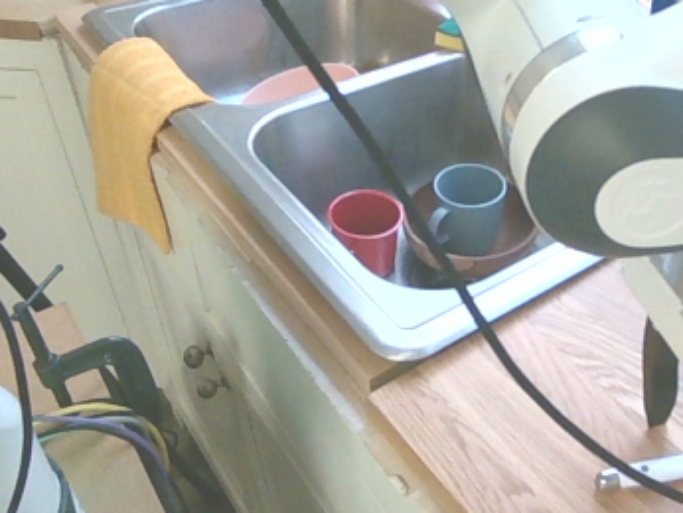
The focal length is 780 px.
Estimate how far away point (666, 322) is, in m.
0.479
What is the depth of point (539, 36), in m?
0.355
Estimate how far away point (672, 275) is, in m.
0.411
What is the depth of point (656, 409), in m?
0.536
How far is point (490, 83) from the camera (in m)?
0.383
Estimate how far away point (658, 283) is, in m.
0.482
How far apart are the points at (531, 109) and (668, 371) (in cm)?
26.9
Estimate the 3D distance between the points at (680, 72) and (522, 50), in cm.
7.9
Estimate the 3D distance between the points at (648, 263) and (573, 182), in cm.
20.4
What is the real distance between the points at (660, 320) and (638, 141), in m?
0.223
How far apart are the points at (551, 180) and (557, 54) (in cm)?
5.8
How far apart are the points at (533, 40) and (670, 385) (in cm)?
28.6
